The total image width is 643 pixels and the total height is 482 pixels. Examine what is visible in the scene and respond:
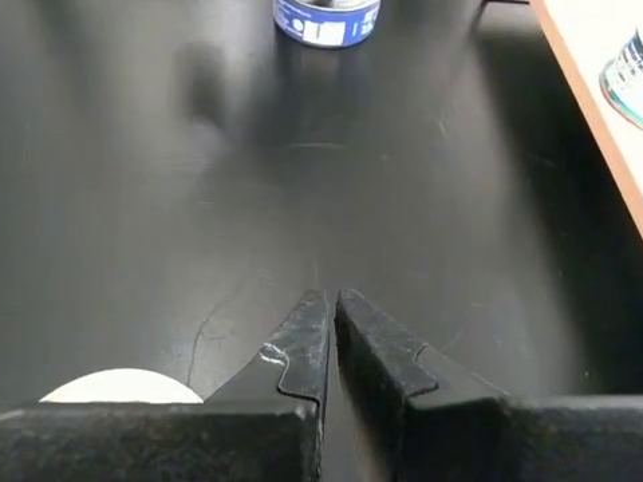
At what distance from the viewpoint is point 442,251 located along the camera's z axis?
0.832 ft

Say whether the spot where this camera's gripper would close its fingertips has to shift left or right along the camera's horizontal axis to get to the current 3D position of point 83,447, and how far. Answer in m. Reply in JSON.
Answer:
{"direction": "left", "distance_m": 0.024}

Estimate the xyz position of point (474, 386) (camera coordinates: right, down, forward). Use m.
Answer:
(0.022, 0.021, 0.063)

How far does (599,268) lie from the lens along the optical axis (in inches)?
10.29

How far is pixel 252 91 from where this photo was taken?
0.300 meters

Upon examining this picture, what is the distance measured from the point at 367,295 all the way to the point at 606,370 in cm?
12.7

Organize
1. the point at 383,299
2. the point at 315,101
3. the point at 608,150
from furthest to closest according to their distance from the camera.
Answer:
the point at 315,101
the point at 608,150
the point at 383,299

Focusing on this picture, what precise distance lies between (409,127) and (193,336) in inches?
7.71

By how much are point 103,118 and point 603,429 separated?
0.988 feet

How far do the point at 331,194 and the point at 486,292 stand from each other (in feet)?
0.340

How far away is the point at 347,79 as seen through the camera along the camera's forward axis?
318 millimetres

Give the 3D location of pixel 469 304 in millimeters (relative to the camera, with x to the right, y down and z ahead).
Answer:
(79, 34, 239)

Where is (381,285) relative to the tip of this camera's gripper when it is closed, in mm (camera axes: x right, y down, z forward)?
(27, 7, 128)

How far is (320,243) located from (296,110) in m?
0.104

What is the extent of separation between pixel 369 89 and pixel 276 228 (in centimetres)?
13.7

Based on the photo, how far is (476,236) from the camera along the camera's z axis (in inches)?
10.31

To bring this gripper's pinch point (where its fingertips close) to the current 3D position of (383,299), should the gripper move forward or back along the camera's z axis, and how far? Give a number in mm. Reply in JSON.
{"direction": "forward", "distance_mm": 124}

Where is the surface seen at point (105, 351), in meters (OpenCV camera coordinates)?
(-0.103, 0.052, 0.201)

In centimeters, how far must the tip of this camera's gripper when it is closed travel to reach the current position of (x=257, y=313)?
11.9

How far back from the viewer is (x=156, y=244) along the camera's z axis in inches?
9.16

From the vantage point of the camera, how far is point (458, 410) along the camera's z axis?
46 mm

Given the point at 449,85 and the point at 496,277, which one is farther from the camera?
the point at 449,85

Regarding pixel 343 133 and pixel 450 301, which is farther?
pixel 343 133

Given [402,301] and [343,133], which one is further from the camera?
[343,133]

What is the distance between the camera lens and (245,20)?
1.110 feet

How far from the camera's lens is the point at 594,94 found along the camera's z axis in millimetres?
270

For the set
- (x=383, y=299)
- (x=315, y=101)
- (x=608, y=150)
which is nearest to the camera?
(x=383, y=299)
